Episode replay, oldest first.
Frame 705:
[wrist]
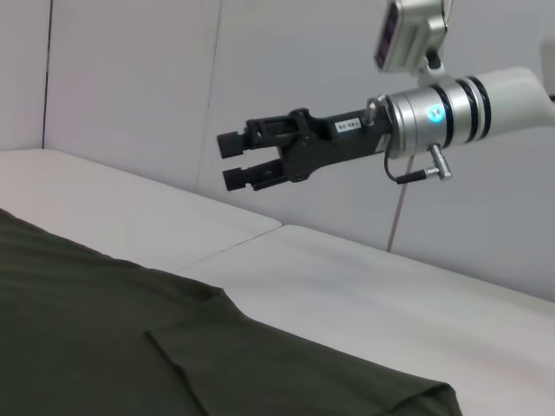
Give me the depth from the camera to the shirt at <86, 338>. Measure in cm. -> Roughly 46.4 centimetres.
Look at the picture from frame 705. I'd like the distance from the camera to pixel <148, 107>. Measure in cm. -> Roughly 103.4 centimetres.
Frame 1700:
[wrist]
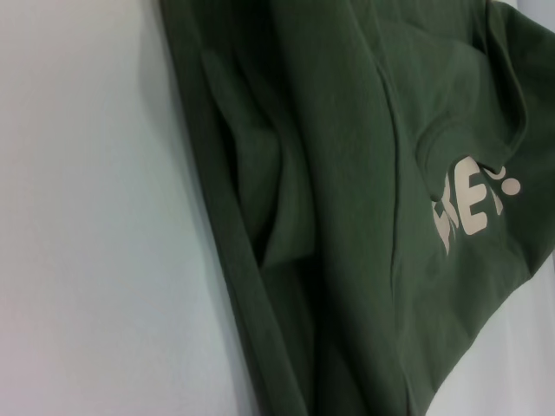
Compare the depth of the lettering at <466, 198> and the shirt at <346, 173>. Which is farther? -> The lettering.
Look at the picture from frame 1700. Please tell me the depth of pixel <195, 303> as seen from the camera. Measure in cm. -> Roughly 14.3 centimetres.
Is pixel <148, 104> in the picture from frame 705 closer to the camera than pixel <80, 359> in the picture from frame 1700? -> No.
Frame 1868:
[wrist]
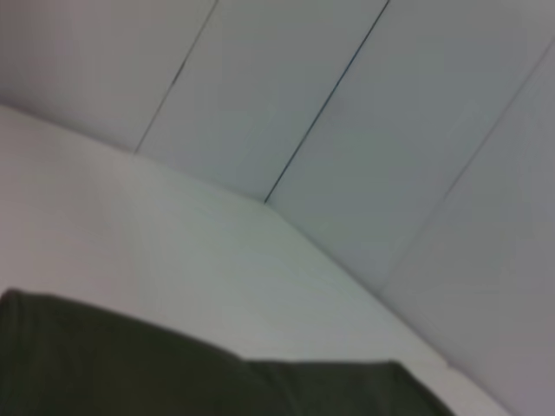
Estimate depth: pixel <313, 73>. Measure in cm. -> Roughly 118.5 centimetres.
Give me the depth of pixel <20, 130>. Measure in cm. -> Roughly 76.7 centimetres.
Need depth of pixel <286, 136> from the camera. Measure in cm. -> Roughly 123.3 centimetres.
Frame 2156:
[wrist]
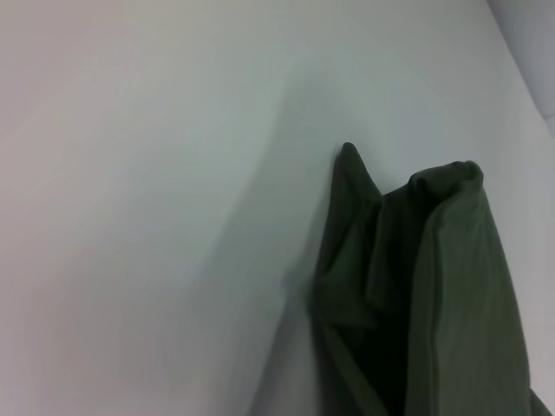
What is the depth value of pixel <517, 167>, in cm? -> Roughly 68.0 centimetres.
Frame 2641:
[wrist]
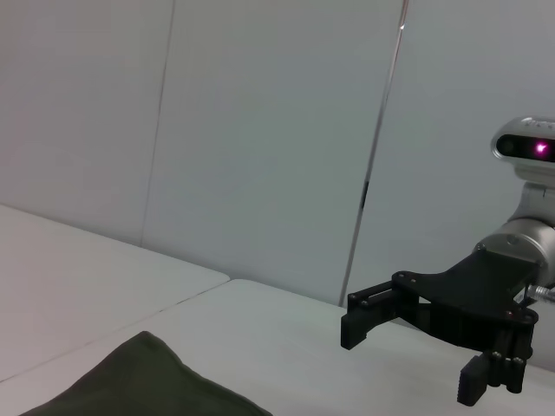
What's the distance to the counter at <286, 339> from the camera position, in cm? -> Roughly 66.5 centimetres.
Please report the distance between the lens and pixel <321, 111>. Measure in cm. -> Roughly 82.4 centimetres.
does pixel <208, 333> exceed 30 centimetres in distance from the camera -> Yes.
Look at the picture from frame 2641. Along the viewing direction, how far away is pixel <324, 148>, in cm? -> Roughly 82.6 centimetres.
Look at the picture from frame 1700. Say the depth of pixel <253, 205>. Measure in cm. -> Roughly 15.4 centimetres.
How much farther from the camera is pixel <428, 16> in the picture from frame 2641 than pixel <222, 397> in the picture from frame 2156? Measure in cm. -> 56.0 centimetres.
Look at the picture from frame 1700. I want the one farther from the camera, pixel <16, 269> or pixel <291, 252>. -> Pixel <291, 252>.
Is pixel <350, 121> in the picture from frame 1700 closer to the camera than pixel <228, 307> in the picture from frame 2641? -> Yes.
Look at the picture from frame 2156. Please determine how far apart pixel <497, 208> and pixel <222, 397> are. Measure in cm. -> Roughly 44.3 centimetres.
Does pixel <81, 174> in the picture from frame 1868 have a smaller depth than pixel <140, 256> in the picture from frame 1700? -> No.
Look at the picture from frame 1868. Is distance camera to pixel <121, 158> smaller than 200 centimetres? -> Yes.
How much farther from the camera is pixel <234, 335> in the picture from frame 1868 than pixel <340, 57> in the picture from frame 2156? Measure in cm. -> 19.3 centimetres.
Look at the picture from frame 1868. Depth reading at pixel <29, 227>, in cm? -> Roughly 51.7 centimetres.
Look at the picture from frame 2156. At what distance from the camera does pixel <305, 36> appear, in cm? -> Roughly 32.4 centimetres.
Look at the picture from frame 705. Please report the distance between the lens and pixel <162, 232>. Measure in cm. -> Roughly 76.7 centimetres.
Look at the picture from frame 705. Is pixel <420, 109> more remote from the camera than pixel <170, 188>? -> No.
